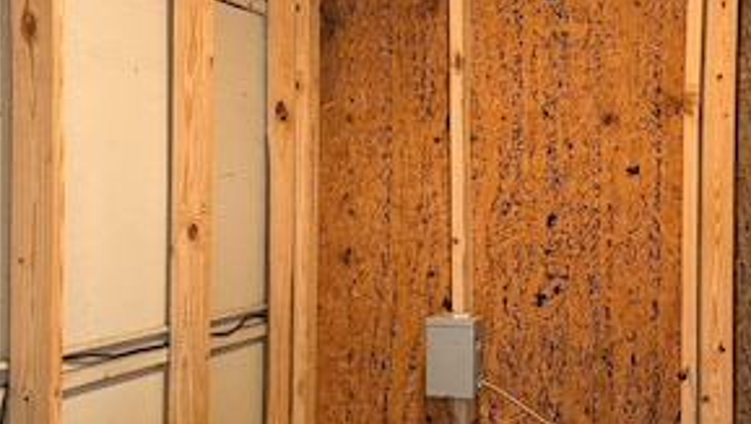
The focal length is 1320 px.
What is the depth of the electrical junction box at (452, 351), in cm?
369.1
